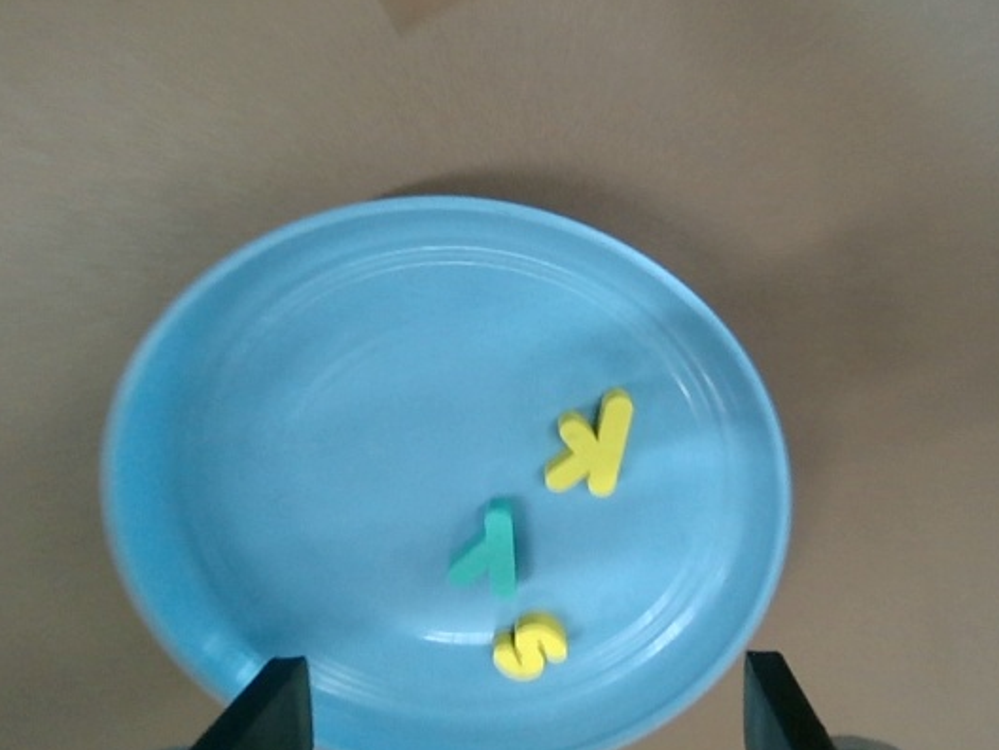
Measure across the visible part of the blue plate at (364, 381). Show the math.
Physical size ≈ 19.4 cm
Opposite edges: (155, 325), (742, 645)
Size in pixels = √((742 − 155)² + (645 − 325)²) = 669 px
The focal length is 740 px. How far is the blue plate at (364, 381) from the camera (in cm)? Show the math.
Depth = focal length × physical size / size in pixels = 740 × 19.4 / 669 = 21.5 cm
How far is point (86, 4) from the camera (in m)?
0.180
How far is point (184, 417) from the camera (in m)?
0.210
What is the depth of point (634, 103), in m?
0.195
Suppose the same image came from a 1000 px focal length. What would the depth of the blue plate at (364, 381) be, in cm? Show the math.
Depth = focal length × physical size / size in pixels = 1000 × 19.4 / 669 = 29.0 cm
